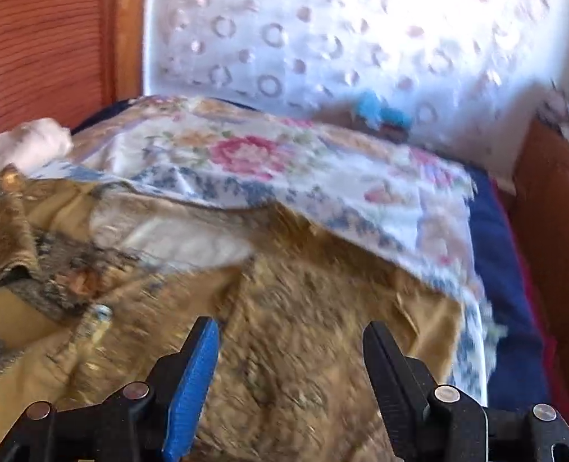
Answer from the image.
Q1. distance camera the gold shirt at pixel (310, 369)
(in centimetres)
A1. It's about 21 cm away.

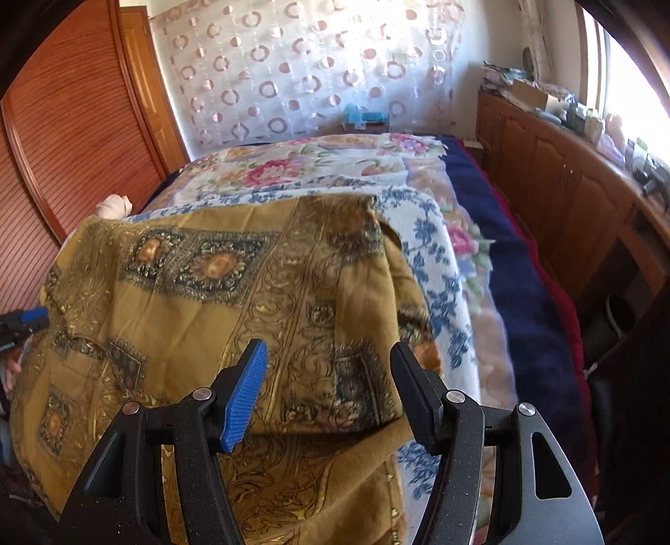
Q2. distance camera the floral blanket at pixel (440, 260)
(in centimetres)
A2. It's about 21 cm away.

